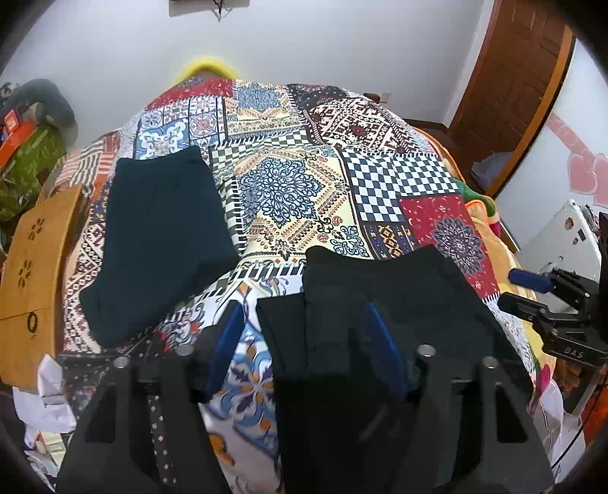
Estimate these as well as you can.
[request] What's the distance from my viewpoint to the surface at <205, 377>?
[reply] 2.4 in.
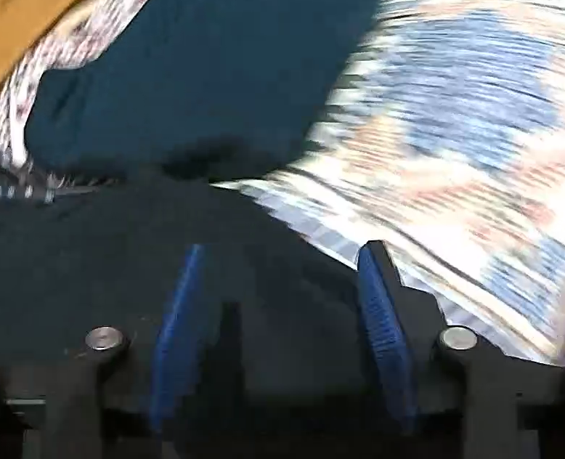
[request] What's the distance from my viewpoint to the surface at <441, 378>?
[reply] 2.9 in.
